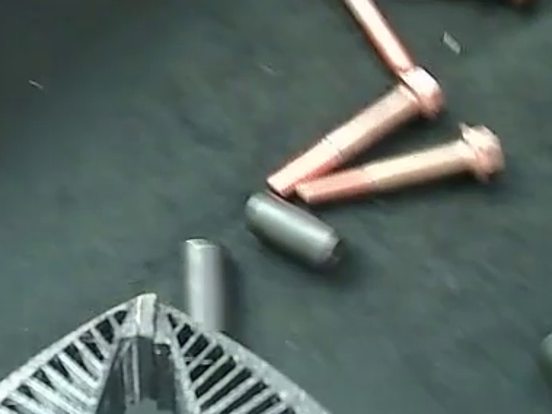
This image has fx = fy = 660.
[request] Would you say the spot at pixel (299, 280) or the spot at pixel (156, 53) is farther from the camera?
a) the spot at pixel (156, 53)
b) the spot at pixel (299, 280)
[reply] a
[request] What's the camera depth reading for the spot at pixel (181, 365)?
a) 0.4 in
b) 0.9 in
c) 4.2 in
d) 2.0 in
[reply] c
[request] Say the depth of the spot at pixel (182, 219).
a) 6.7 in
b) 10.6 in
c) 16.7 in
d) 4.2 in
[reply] b
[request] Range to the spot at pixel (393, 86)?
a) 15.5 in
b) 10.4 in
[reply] b
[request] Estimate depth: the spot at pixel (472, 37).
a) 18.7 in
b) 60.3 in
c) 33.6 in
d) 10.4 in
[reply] d
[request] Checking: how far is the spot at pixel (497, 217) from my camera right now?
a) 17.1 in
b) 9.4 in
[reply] b
